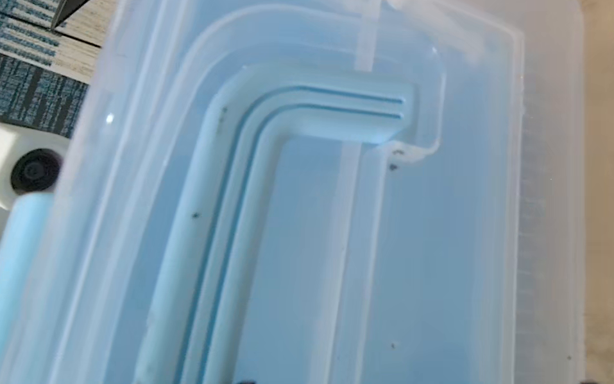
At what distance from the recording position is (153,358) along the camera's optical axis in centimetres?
11.2

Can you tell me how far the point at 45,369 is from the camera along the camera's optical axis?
0.11 metres

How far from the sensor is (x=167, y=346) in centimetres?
11.3

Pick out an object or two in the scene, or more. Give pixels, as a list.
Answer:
- clear lid (407, 219)

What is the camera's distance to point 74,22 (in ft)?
2.49

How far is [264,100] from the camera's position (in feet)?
0.39

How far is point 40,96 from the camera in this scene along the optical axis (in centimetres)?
75.6

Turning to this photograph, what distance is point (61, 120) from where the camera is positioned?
30.31 inches

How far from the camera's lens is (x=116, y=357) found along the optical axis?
0.369 ft

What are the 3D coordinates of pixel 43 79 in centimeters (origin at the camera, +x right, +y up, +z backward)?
(-37.2, 16.0, -75.5)

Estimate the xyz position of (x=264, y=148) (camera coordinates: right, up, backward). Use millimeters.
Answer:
(-10, 11, -122)
